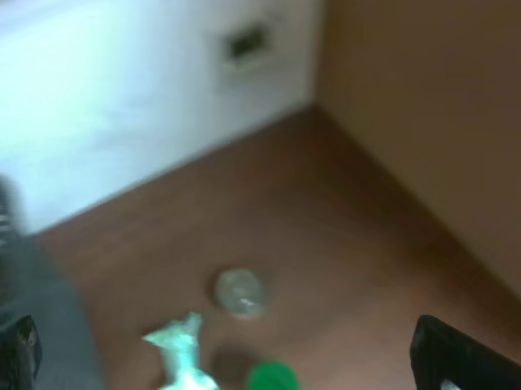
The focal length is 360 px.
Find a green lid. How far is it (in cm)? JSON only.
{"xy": [271, 381], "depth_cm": 46.0}
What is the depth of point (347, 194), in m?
0.69
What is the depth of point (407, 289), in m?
0.59
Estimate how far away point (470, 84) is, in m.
0.48
